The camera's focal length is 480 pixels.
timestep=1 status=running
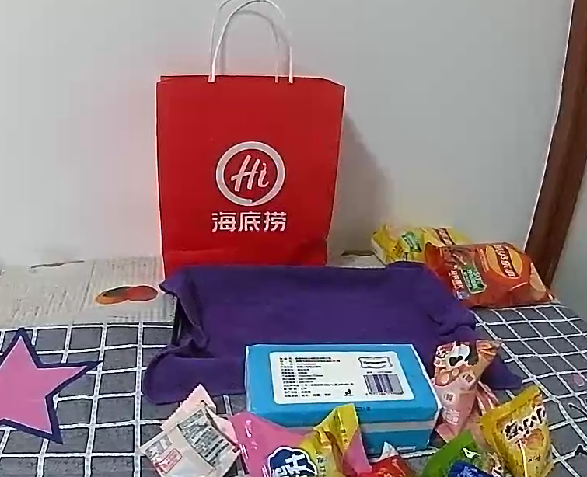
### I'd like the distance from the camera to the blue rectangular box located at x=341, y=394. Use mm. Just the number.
360

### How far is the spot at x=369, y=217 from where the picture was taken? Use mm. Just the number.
787

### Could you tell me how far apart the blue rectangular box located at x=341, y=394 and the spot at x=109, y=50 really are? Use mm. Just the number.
534

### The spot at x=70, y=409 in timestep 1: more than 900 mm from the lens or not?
No.

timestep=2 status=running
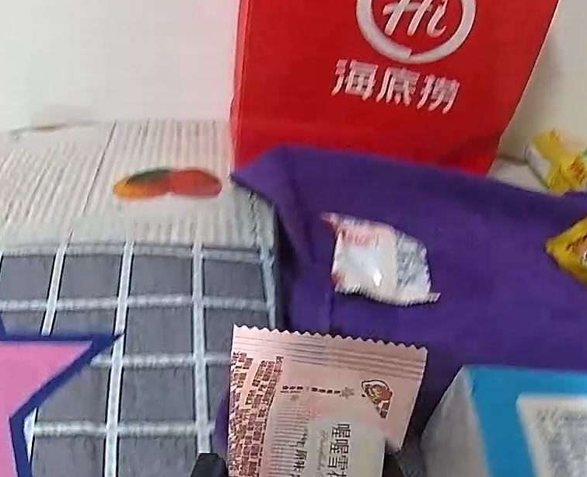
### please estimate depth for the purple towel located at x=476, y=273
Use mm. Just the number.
317

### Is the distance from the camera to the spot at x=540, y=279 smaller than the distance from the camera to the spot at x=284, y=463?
No.

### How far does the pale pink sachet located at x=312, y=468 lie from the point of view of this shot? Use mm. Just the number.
100

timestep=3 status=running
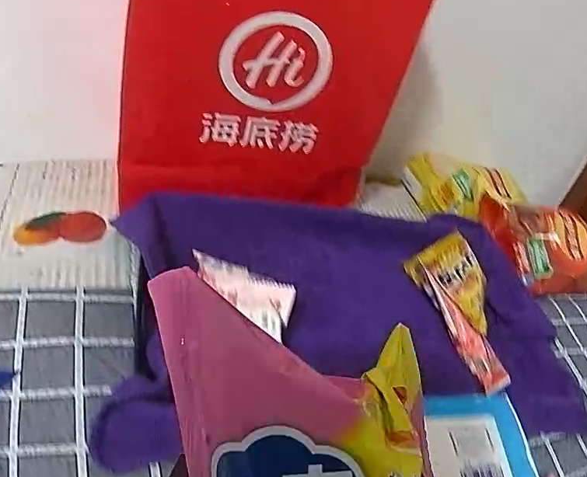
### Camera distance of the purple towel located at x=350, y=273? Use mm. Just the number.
409

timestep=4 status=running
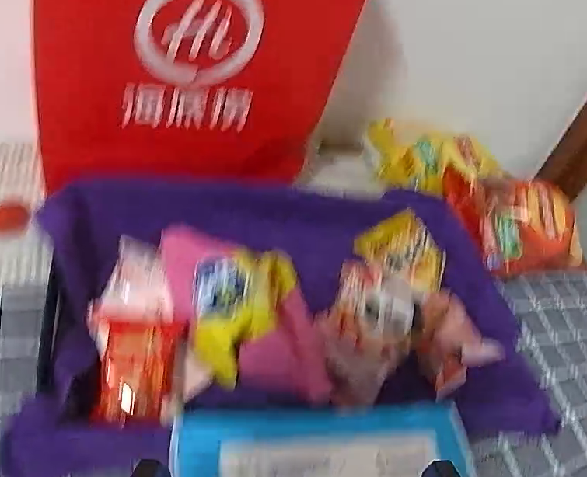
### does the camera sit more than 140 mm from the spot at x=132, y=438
Yes.

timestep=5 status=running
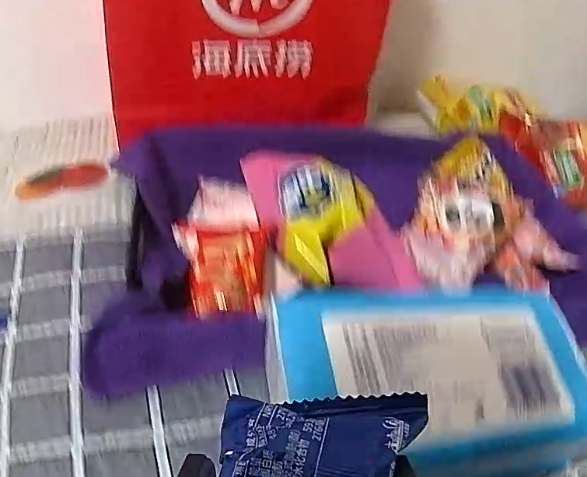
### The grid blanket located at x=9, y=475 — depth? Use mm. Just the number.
182

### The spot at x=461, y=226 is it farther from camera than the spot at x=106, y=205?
No.

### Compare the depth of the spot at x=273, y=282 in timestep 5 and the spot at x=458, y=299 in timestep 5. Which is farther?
spot at x=273, y=282 in timestep 5

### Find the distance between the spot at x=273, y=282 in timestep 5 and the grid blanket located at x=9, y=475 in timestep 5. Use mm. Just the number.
179

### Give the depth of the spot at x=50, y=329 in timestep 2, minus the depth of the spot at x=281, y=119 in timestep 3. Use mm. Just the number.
-156

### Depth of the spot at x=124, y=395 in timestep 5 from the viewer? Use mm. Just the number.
226

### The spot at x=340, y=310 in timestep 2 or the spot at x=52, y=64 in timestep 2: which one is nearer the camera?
spot at x=340, y=310 in timestep 2

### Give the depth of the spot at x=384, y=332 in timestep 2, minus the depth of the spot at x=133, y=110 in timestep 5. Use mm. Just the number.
-115

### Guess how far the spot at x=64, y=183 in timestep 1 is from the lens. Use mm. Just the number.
646

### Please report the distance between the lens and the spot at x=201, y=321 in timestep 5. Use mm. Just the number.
226

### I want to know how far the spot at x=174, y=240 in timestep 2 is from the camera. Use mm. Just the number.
305

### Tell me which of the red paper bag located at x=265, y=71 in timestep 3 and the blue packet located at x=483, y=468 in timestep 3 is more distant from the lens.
red paper bag

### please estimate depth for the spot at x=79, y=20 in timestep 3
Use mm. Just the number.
381

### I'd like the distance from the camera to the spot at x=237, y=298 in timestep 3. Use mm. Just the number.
318

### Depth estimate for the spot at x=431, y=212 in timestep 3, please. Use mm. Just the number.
528

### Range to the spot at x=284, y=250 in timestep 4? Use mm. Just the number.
379

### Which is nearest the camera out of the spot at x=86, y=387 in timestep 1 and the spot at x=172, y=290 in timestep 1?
spot at x=86, y=387 in timestep 1

